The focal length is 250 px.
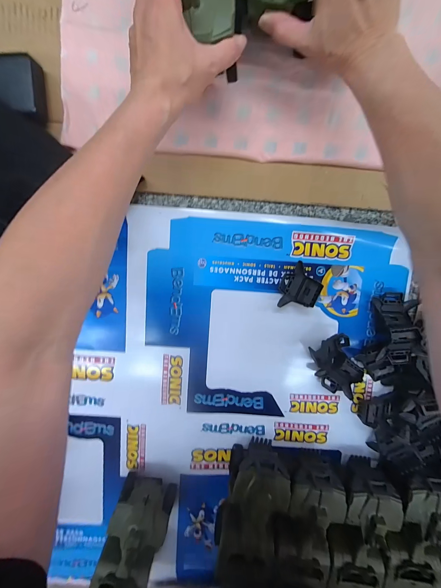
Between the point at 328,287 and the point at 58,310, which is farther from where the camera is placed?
the point at 328,287

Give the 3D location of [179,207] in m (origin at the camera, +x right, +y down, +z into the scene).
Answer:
(-0.059, -0.124, 0.350)

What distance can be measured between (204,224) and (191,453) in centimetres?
35.5

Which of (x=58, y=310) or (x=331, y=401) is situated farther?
(x=331, y=401)

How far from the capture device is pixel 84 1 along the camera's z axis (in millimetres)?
312

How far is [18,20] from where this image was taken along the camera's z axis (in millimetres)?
312

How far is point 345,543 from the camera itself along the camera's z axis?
0.36 metres

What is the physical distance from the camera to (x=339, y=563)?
34.9 cm

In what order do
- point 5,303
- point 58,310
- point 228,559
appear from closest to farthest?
point 5,303, point 58,310, point 228,559

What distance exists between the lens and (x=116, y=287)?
36.3cm

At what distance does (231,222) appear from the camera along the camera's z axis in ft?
1.16

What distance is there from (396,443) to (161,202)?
486 mm

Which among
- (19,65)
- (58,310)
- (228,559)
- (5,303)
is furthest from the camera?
(228,559)

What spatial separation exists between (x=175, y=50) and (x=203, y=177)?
0.455ft

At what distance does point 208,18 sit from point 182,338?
0.35 m

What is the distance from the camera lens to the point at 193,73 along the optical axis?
0.21m

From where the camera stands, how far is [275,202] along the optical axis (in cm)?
34.9

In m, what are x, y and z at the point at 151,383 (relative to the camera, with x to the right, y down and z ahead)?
(-0.106, 0.138, 0.377)

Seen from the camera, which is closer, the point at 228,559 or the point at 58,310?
the point at 58,310

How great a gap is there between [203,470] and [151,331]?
0.24 meters

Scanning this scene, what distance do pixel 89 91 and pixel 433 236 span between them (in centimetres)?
42.7

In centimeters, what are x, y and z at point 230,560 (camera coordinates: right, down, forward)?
(1.4, 36.7, 33.8)

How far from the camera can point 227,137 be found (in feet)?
1.06
